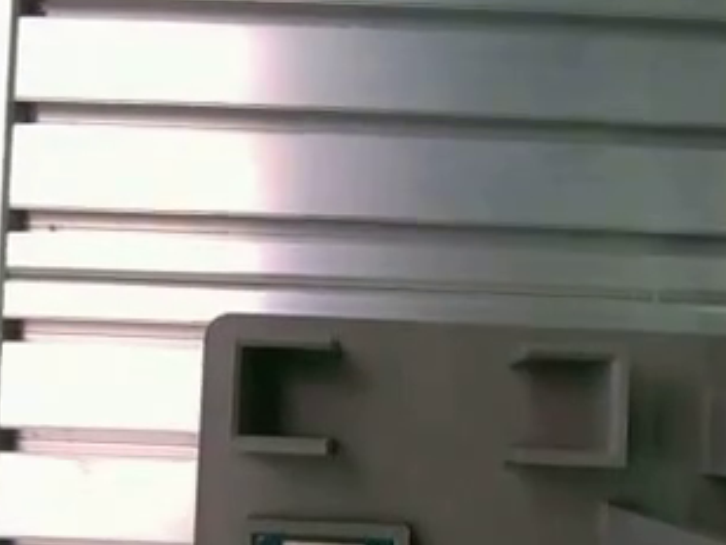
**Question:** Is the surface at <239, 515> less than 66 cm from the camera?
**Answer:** yes

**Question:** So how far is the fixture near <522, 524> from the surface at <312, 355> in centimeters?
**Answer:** about 9 cm

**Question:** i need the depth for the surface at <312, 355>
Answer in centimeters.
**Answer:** about 33 cm

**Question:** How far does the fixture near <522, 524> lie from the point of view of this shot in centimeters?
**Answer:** about 32 cm

